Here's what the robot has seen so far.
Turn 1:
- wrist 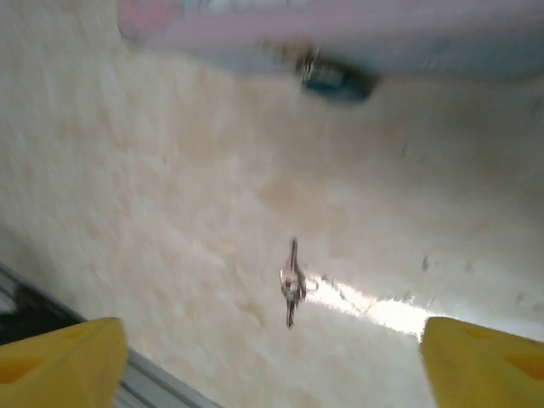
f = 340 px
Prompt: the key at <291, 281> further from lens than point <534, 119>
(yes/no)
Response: Yes

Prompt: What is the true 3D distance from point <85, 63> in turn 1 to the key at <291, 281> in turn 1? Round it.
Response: 11 inches

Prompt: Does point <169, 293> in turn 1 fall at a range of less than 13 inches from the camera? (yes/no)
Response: Yes

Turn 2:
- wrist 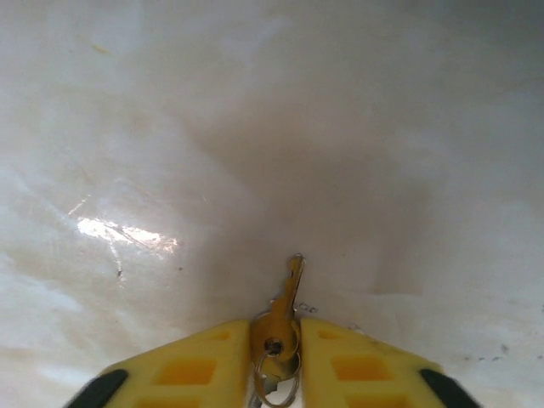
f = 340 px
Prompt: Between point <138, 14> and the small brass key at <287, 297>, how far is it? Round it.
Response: 3 inches

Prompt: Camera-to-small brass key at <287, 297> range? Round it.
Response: 3 inches

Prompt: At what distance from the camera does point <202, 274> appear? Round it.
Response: 3 inches

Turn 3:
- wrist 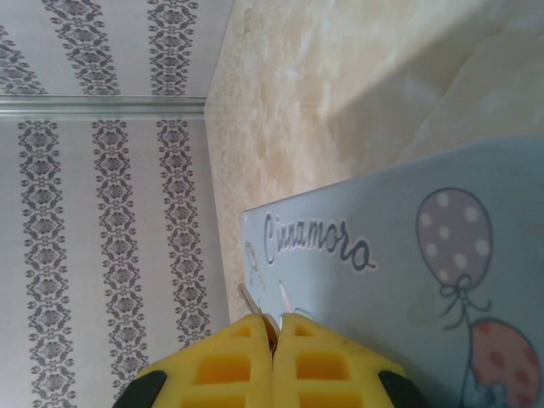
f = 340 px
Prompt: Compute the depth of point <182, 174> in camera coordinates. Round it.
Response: 30 inches

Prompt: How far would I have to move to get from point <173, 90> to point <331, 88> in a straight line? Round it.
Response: 23 inches

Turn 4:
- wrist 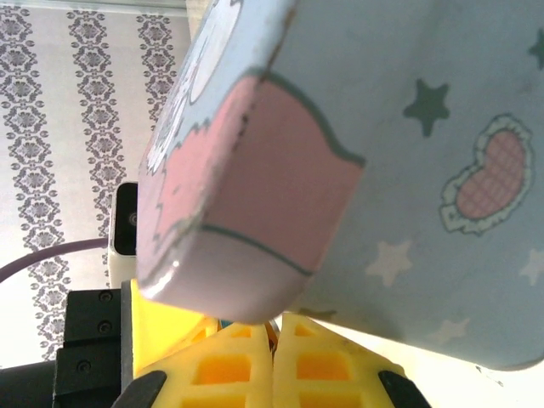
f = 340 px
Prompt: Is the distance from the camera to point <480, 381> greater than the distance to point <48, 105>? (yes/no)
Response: No

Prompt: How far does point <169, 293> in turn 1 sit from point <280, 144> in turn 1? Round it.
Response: 6 inches

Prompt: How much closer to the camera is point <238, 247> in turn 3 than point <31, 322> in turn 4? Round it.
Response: 4 inches

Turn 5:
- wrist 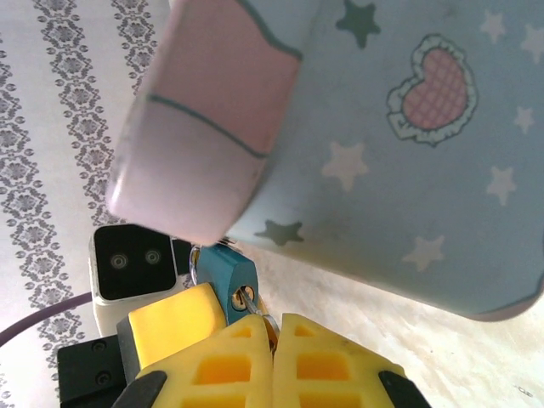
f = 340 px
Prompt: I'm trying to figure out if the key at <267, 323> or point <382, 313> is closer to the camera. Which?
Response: The key at <267, 323>

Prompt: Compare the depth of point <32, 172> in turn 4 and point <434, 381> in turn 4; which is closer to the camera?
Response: Point <434, 381> in turn 4

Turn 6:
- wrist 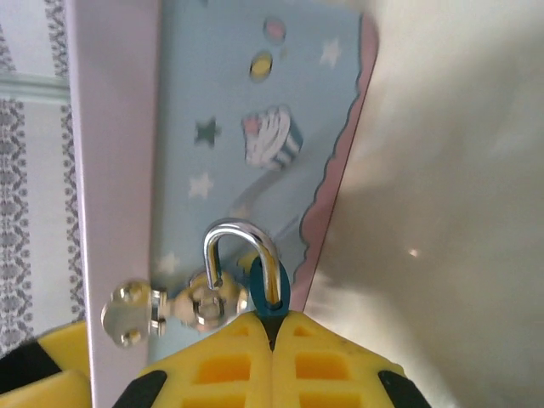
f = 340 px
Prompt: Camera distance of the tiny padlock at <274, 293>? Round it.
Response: 4 inches

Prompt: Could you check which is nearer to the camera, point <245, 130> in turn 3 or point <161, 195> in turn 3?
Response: Point <245, 130> in turn 3

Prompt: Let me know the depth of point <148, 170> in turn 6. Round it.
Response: 3 inches

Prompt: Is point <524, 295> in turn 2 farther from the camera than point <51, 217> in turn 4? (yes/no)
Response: No

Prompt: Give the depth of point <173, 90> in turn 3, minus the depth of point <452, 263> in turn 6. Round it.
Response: 26 inches

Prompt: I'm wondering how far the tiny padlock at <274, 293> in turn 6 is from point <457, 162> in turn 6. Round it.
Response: 2 inches

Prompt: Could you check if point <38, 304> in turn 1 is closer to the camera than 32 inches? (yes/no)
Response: Yes

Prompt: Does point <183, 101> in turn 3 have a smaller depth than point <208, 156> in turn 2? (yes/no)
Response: No

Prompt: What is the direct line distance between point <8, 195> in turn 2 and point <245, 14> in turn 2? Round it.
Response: 3 inches

